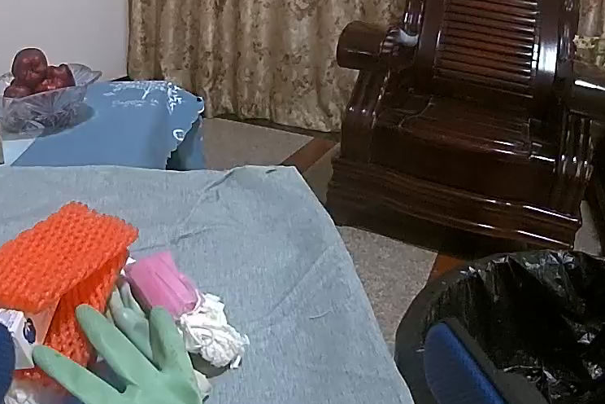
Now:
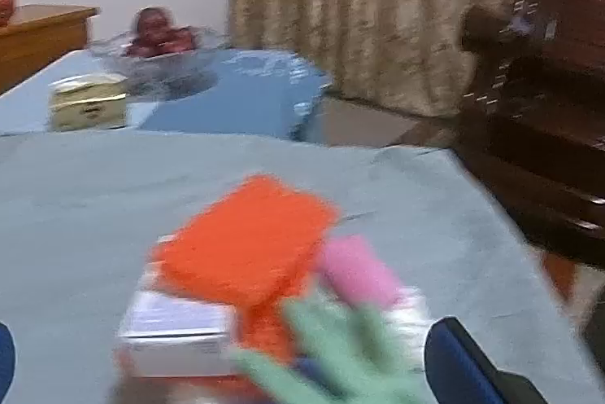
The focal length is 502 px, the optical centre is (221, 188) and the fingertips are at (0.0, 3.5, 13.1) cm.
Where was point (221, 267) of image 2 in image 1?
[20, 281]
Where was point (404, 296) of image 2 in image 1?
[200, 301]
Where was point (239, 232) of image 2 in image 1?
[41, 253]
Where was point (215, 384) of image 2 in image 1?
[27, 377]
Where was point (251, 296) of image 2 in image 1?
[41, 304]
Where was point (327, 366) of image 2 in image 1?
[111, 361]
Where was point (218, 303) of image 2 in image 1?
[19, 310]
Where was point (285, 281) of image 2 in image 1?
[81, 291]
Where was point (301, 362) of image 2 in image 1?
[96, 358]
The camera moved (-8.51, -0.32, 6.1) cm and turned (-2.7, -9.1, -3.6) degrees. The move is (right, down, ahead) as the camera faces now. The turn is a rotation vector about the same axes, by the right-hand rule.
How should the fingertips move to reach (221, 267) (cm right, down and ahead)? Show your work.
Match in image 1: (20, 281)
Lens distortion: too large to triangulate
Depth by eye: about 26.2 cm
Right of the camera = (x - centre x) * depth / focal length = (221 - 221) * 26.2 / 502 = 0.0 cm
Down from the camera = (y - centre y) * depth / focal length = (267 - 188) * 26.2 / 502 = 4.1 cm
Offset = (right, down, depth) - fingertips = (0.0, 4.1, 26.2) - (0.0, 3.5, 13.1) = (0.0, 0.6, 13.1) cm
Would the fingertips close on that exact spot? no
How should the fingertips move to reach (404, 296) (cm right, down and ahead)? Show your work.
Match in image 1: (200, 301)
Lens distortion: too large to triangulate
Depth by eye: about 32.2 cm
Right of the camera: about 12.5 cm
Down from the camera: about 7.3 cm
Offset = (right, down, depth) - fingertips = (12.5, 7.3, 32.2) - (0.0, 3.5, 13.1) = (12.5, 3.8, 19.1) cm
Would the fingertips close on that exact spot? no
